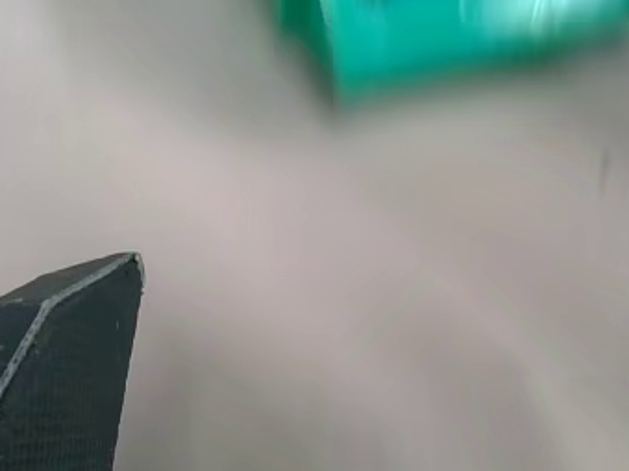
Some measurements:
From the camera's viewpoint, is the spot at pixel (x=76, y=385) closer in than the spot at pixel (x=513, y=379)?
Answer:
yes
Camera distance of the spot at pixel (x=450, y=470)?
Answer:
From where the picture was taken, the spot at pixel (x=450, y=470) is about 5.9 in away.
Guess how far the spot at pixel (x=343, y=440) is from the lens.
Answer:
From the lens, the spot at pixel (x=343, y=440) is about 6.0 in away.
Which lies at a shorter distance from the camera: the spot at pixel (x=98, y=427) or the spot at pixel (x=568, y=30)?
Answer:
Looking at the spot at pixel (x=98, y=427) and the spot at pixel (x=568, y=30), the camera sits closer to the spot at pixel (x=98, y=427).
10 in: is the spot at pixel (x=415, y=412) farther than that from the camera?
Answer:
no
